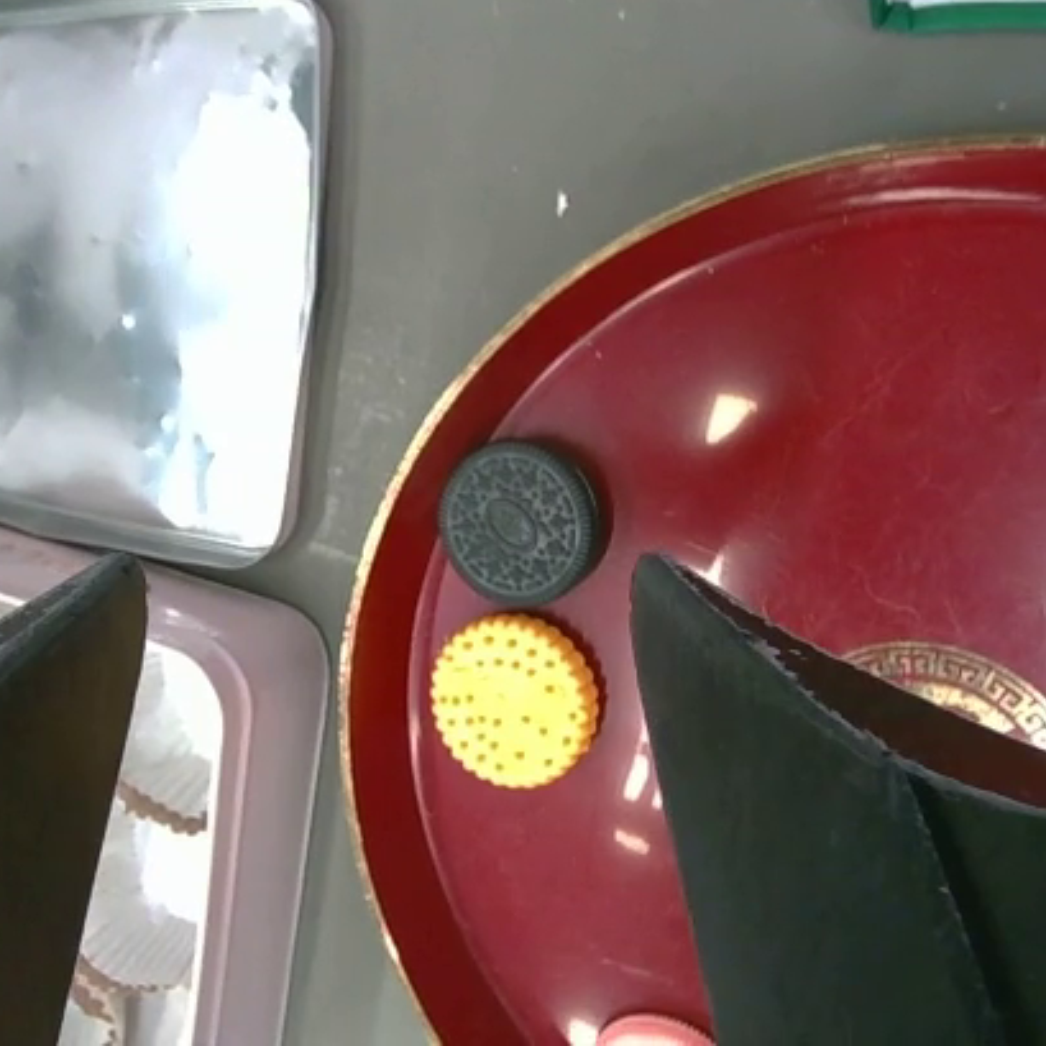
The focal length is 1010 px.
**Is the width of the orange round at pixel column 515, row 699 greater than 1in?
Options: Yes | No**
Yes

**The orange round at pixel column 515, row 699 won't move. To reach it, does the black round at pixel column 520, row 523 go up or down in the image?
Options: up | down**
down

